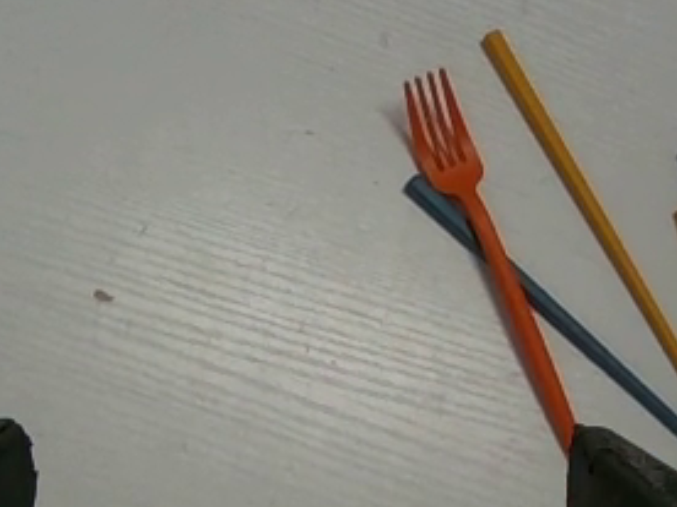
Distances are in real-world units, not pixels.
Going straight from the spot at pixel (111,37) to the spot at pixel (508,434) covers 216 mm.
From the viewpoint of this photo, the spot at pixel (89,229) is 357 mm away.
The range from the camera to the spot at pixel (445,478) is 355 mm.
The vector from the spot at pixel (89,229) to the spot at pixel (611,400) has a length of 211 mm.
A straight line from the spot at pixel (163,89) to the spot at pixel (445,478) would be 183 mm long.
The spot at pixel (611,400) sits 375 mm from the camera.
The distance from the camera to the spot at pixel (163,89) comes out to 377 mm.
